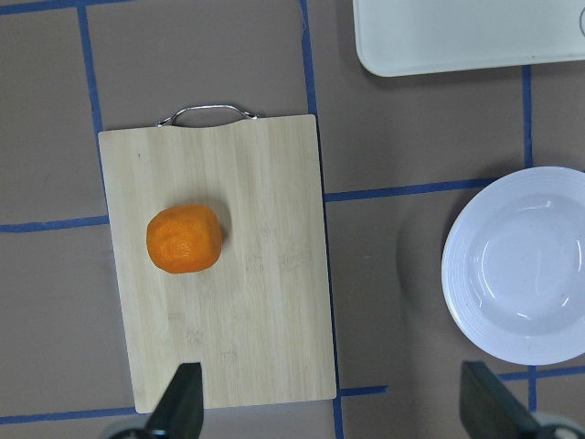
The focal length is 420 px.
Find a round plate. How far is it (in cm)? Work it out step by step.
Location: (515, 261)
Opposite edges: (513, 173), (513, 361)
Apparent size = 361 - 173 = 188 px
Actual size ~ 21.6 cm
Distance = focal length * actual size / apparent size = 420 * 21.6 / 188 = 48.3 cm
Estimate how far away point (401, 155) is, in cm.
48.4
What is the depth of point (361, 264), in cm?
50.1
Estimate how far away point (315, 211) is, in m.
0.48
